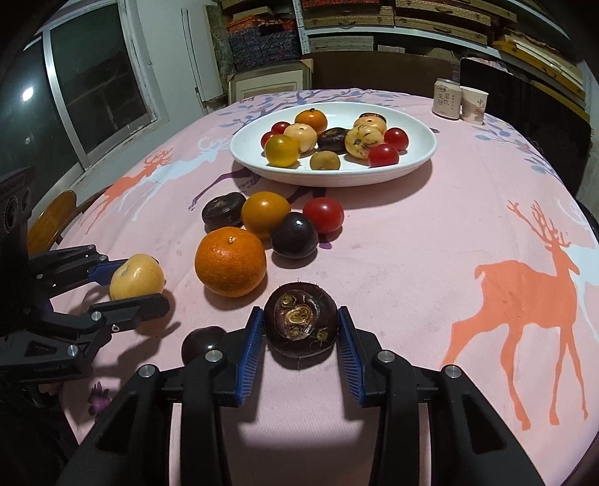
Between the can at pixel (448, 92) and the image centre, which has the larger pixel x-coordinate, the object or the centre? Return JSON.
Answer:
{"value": "the object"}
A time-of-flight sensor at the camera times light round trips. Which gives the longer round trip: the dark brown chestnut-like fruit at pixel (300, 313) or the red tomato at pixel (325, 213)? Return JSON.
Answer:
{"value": "the red tomato"}
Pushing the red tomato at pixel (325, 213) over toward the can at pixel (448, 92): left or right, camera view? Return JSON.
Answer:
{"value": "right"}
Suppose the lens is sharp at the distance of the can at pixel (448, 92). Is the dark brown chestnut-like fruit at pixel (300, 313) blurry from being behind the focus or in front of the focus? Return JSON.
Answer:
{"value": "in front of the focus"}
